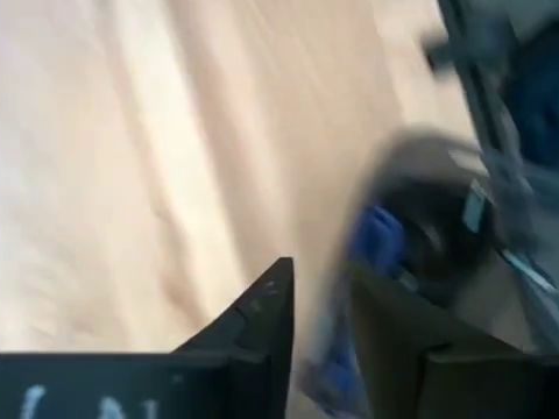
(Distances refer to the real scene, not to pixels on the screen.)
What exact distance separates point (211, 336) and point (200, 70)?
24.9cm

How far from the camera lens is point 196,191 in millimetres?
277

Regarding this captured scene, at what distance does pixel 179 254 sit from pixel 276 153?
10.3 centimetres

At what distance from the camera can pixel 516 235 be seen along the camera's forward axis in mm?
259

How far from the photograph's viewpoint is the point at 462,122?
0.27 meters

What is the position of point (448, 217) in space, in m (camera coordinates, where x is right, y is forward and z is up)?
(0.120, 0.265, -0.005)

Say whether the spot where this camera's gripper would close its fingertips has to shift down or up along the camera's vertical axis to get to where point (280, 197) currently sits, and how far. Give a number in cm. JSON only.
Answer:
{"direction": "up", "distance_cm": 2.9}

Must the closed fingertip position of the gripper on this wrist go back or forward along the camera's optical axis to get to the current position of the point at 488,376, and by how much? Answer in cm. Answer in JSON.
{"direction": "back", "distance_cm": 6.7}

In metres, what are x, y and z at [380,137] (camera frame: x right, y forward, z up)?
(0.073, 0.271, 0.052)

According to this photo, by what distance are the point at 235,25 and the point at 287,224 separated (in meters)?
0.15

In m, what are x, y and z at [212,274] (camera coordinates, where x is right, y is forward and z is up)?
(-0.049, 0.277, -0.047)

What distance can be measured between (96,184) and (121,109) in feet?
0.19

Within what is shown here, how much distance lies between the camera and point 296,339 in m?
0.28

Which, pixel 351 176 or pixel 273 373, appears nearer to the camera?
pixel 273 373

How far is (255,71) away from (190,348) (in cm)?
24.6

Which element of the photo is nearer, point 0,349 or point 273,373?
point 273,373

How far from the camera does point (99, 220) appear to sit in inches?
11.01

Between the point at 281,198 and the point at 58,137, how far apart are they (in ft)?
0.56

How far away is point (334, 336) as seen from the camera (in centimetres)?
27.6

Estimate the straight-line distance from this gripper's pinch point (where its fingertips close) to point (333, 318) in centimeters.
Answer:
17.9

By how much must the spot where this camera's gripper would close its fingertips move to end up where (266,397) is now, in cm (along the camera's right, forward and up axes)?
(-1.3, -5.3, -0.8)

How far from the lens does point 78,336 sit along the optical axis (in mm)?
282

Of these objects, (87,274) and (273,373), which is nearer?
(273,373)

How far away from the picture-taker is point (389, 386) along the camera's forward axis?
0.237 feet

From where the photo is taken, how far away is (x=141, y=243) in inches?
10.98
